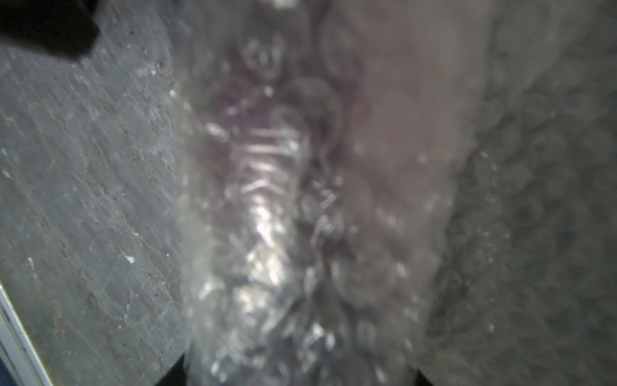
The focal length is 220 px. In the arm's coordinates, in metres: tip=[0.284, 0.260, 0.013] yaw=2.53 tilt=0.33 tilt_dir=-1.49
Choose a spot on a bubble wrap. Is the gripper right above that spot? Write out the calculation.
Bubble wrap: pixel (275, 308)
Where the gripper would land: (302, 304)
Error right in the picture ~ -0.003 m
Error up in the picture ~ 0.017 m
Picture right, in the arm's axes = (cos(yaw), sin(yaw)) = (cos(2.53), sin(2.53)) = (-0.819, 0.574)
Picture up, in the arm's axes = (-sin(yaw), cos(yaw)) = (-0.574, -0.819)
Move = error right * picture right + error up * picture up = -0.003 * (-0.819, 0.574) + 0.017 * (-0.574, -0.819) = (-0.007, -0.016) m
New position = tip + move = (0.284, 0.260) + (-0.007, -0.016) = (0.277, 0.244) m
Length of the move = sqrt((-0.007)**2 + (-0.016)**2) = 0.017 m
Lined up (within 0.02 m)? 0.017 < 0.02, so yes
